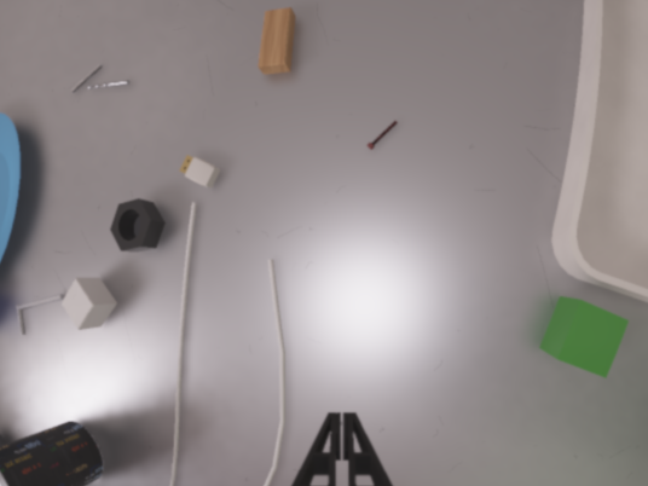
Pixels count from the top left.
Let me know the depth of the plug seen at 200,171.
(1) 0.543 meters
(2) 0.291 meters
(3) 1.012 meters
Answer: 2
Say which is nearer to the lens: the block seen at 584,335 or the spot at pixel 144,179.
(1) the block seen at 584,335
(2) the spot at pixel 144,179
Answer: 1
What distance separates the bolt seen at 381,136 from the camera?
(1) 0.268 meters
(2) 0.156 meters
Answer: 1
